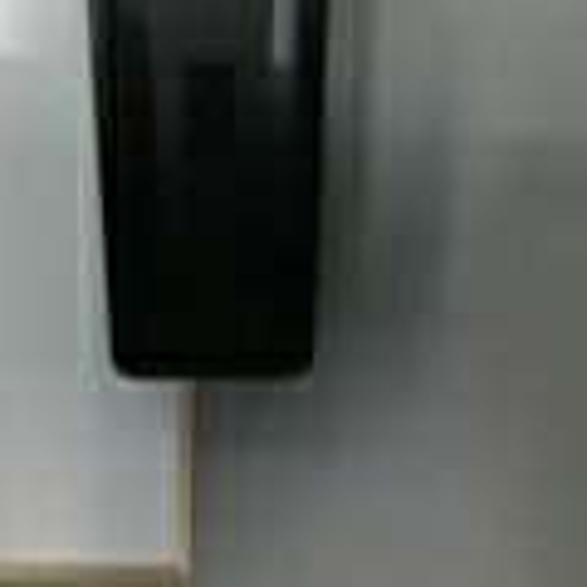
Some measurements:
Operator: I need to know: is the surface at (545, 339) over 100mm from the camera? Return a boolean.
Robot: True
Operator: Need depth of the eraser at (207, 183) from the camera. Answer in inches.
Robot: About 6.4in
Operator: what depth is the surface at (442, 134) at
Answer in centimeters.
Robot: About 20.9cm
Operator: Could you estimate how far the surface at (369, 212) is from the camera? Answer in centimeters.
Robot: About 21.5cm
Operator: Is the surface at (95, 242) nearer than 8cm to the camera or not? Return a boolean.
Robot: False
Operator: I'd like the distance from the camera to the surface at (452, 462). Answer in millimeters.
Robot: About 239mm
